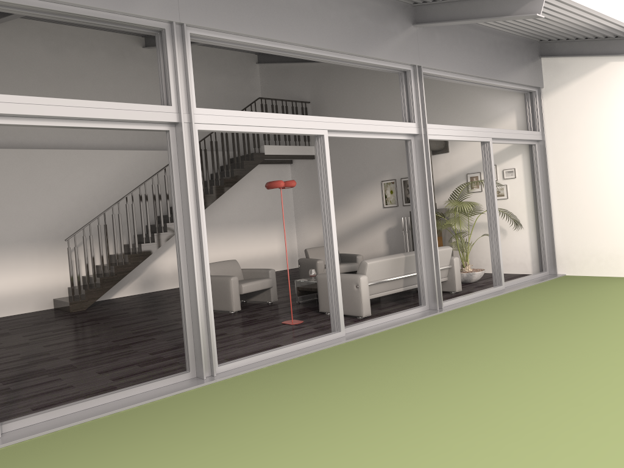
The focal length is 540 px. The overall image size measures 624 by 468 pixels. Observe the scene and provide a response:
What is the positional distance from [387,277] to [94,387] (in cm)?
377

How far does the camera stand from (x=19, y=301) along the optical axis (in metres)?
9.77

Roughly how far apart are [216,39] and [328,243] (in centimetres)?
233

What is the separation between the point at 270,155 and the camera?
40.6 feet

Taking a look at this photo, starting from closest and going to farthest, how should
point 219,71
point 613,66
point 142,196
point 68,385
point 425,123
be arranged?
point 68,385, point 425,123, point 613,66, point 142,196, point 219,71

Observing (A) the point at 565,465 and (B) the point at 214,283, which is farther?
(B) the point at 214,283

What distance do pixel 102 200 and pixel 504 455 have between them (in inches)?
381

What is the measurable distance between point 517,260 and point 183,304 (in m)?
6.63

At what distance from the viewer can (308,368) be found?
4703mm

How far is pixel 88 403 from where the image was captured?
4.09 metres

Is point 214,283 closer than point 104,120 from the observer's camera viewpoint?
No

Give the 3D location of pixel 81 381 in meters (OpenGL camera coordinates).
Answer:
(-2.10, -1.54, -4.94)

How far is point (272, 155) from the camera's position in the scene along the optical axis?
40.7 ft

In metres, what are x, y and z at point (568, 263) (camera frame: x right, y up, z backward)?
(4.13, -0.81, -8.70)

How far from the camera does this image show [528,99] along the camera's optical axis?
8.88 metres

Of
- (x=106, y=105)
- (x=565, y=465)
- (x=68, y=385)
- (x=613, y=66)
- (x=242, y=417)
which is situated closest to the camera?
(x=565, y=465)

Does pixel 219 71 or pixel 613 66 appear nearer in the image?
pixel 613 66

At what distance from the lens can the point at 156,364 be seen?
530 centimetres

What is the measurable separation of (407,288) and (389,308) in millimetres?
381

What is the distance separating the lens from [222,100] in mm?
13961

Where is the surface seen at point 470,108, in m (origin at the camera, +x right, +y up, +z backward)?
(2.90, 1.91, -9.87)

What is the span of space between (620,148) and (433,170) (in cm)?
339

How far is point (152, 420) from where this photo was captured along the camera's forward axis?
377 cm
